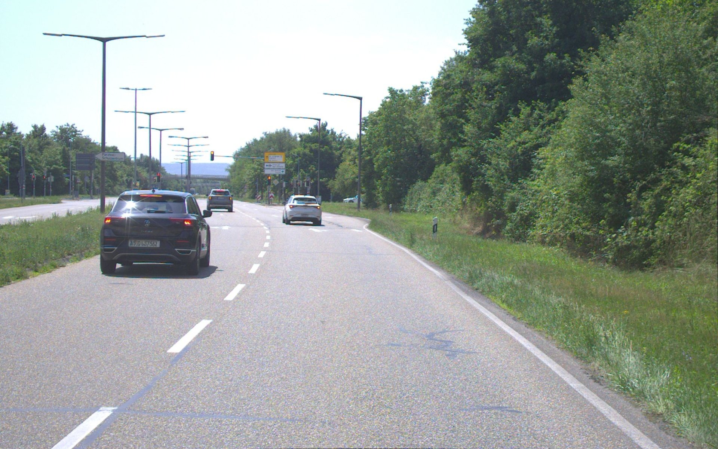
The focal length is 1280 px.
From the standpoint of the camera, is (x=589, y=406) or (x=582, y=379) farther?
(x=582, y=379)

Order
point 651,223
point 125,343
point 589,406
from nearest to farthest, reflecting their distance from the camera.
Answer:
1. point 589,406
2. point 125,343
3. point 651,223

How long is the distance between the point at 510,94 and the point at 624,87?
22086mm

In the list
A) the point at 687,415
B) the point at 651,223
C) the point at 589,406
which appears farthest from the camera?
the point at 651,223

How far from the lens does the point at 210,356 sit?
12138 millimetres

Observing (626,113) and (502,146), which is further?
(502,146)

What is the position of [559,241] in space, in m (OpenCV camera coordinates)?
(6.01, 0.64, 38.01)

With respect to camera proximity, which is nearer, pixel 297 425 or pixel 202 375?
pixel 297 425

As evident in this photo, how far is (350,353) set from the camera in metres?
12.7

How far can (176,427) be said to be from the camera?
8.45 m

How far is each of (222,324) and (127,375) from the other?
4.22 metres

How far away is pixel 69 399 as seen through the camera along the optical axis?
951 cm

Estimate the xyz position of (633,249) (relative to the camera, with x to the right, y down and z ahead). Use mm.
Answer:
(6148, 652, 28484)

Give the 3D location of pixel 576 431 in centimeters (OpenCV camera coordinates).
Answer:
(146, 139, 850)

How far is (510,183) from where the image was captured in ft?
152

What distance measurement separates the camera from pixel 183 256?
2234cm

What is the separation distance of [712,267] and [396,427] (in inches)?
694

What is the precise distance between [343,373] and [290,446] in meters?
3.29

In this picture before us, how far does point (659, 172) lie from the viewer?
97.2ft

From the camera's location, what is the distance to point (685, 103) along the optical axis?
1144 inches

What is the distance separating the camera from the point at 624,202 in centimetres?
2896

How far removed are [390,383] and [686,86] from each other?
20509 millimetres

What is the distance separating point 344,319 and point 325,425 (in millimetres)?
7512
